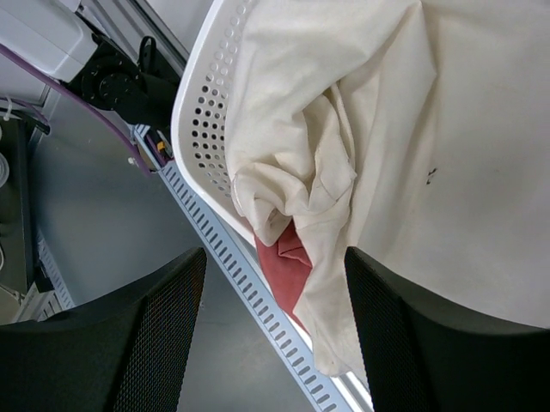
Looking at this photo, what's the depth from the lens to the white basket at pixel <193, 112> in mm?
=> Depth: 344 mm.
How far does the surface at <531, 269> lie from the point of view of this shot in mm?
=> 145 mm.
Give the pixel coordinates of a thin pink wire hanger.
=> I can't see the thin pink wire hanger here.
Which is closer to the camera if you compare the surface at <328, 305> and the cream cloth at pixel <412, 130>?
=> Going with the cream cloth at pixel <412, 130>.
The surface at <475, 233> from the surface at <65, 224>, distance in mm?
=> It's about 671 mm.
